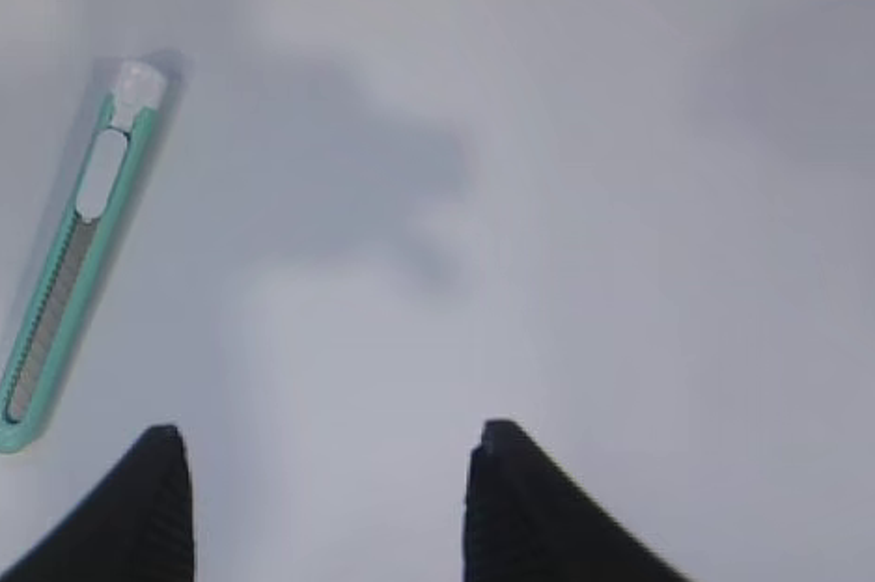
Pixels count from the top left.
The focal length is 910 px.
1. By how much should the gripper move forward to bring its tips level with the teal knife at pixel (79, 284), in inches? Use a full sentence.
The forward offset of the teal knife at pixel (79, 284) from the gripper's fingertips along the tool axis is 6.2 in.
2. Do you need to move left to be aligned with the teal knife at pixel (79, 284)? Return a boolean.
true
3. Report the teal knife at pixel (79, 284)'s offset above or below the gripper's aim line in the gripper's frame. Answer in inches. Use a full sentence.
The TCP, moving up or down in the tool frame to center on the teal knife at pixel (79, 284), needs to go 2.1 in down.
